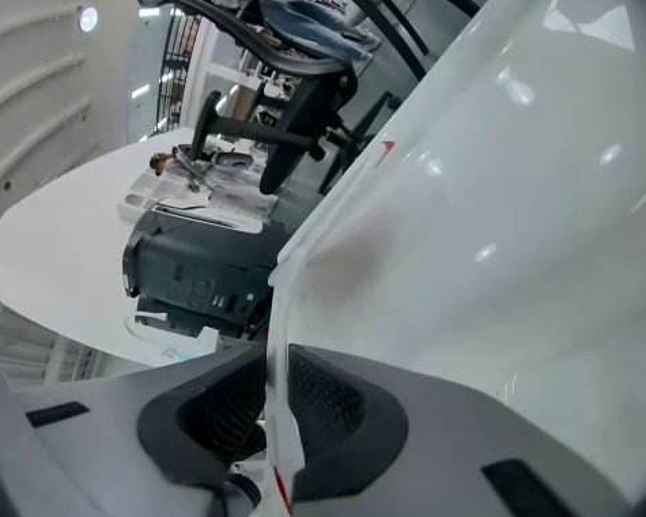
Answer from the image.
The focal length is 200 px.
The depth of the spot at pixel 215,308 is 117.0 centimeters.
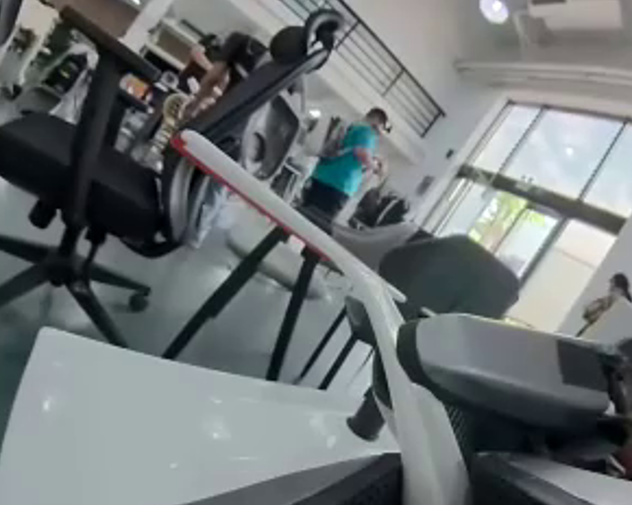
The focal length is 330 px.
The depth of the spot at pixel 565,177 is 388.4 centimeters.
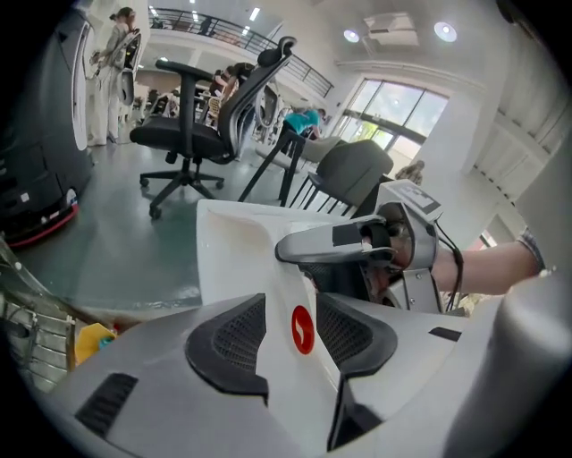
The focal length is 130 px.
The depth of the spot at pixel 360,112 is 351.6 centimeters.
